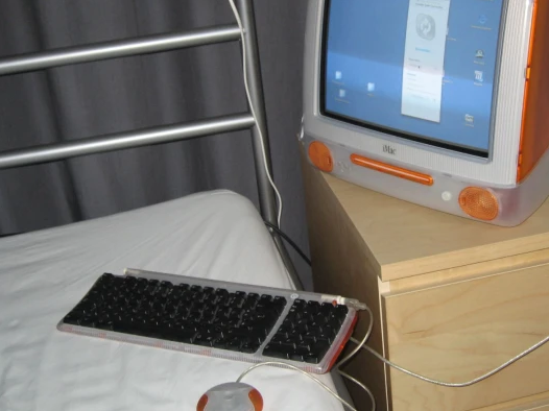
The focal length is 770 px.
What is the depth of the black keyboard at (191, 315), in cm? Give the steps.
Endpoints: (86, 292), (349, 337)
True size: about 31.8 cm
Apparent size = sqrt((349 - 86)^2 + (337 - 292)^2) = 267 px
Depth = focal length * true size / apparent size = 770 * 31.8 / 267 = 91.7 cm
